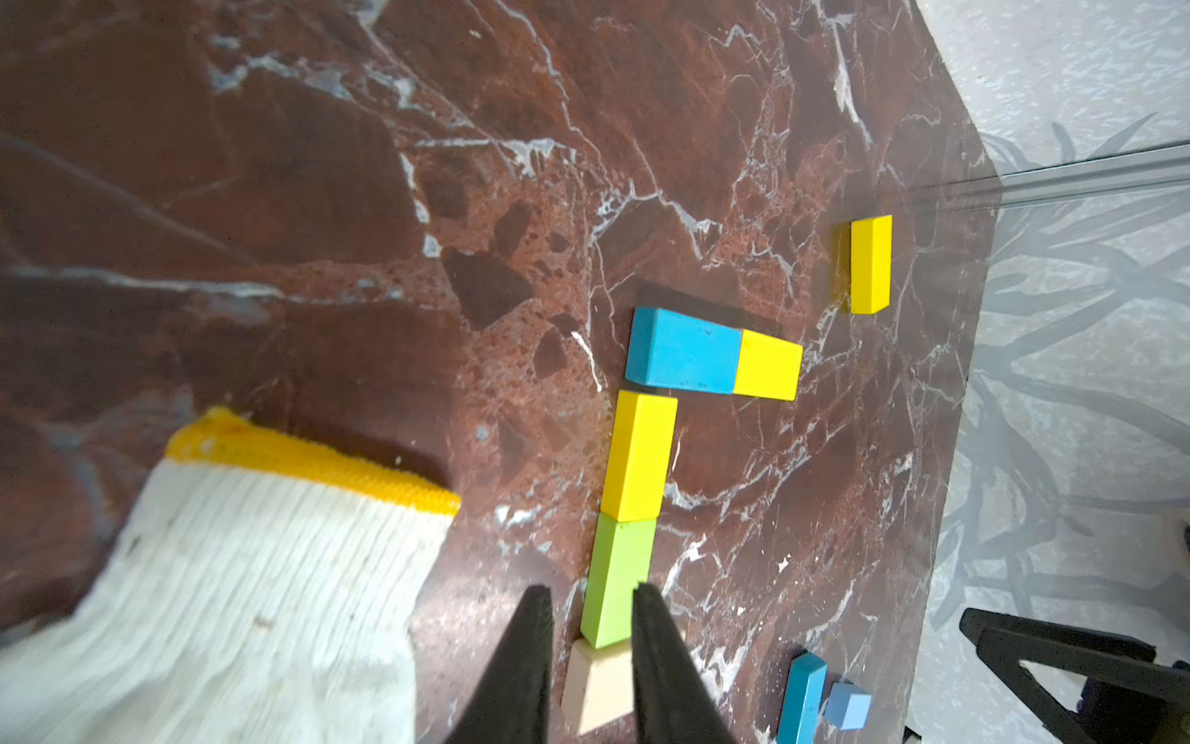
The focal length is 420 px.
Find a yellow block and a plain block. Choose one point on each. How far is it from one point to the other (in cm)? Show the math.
Yellow block: pixel (642, 432), depth ≈ 17.3 cm
Plain block: pixel (621, 553), depth ≈ 17.3 cm
Offset across the image ≈ 4.8 cm
Depth offset = 17.3 − 17.3 = 0.0 cm
Total distance = √(offset across the image² + depth offset²) = √(4.8² + 0.0²) = 4.8 cm
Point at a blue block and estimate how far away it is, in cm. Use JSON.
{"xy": [683, 352], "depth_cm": 17.9}
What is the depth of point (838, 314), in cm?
29.5
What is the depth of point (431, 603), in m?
0.140
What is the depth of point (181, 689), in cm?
9.7
